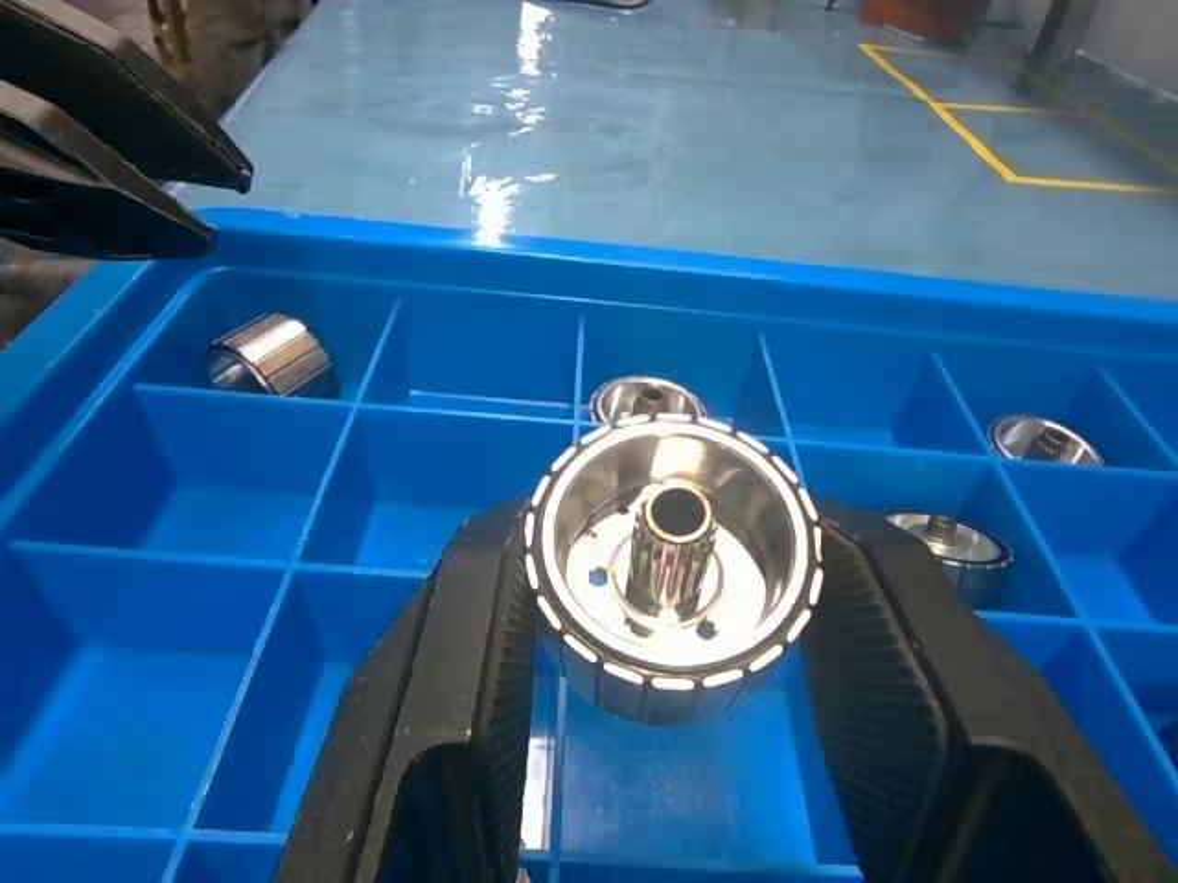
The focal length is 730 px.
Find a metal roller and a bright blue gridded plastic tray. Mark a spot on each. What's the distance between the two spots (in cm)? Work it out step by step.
Metal roller: at (672, 538), depth ≈ 7.7 cm
Bright blue gridded plastic tray: at (194, 501), depth ≈ 18.7 cm
Offset across the image ≈ 11.1 cm
Depth offset = 18.7 - 7.7 = 11.0 cm
Distance = √(offset across the image² + depth offset²) = √(11.1² + 11.0²) = 15.6 cm
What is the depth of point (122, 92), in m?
0.14
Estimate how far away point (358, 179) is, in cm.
39.2
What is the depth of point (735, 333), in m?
0.22
